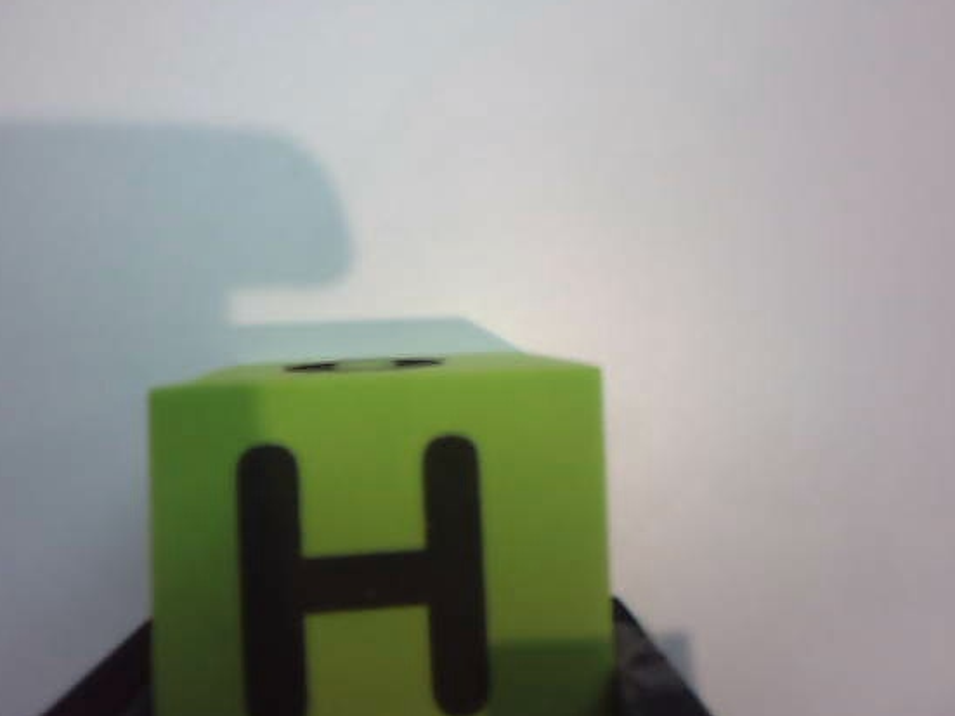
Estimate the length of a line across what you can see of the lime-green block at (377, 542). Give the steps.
Physical size ≈ 4.6 cm
Edges: (152, 546), (606, 538)
Size in the image = √((606 − 152)² + (546 − 538)²) = 454 px
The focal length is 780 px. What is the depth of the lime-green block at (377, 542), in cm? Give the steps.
Depth = focal length × physical size ÷ size in the image = 780 × 4.6 ÷ 454 = 7.9 cm
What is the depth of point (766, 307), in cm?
14.4
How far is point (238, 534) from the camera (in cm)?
7.8
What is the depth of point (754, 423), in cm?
14.3
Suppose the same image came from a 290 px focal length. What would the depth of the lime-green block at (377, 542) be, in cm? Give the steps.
Depth = focal length × physical size ÷ size in the image = 290 × 4.6 ÷ 454 = 2.9 cm
